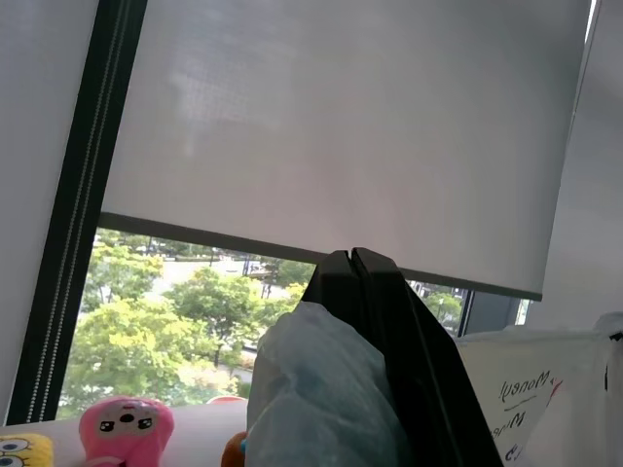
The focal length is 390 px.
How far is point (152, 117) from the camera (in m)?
0.533
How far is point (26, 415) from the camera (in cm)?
47.1
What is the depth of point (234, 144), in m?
0.603
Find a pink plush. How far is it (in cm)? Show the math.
Pixel: (126, 429)
Edge pixels: (79, 431), (172, 431)
Apparent size = 172 - 79 = 93 px
Real size ≈ 8.9 cm
Distance = focal length * real size / apparent size = 390 * 8.9 / 93 = 37.3 cm
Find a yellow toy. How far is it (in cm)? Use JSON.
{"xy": [20, 451], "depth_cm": 32.1}
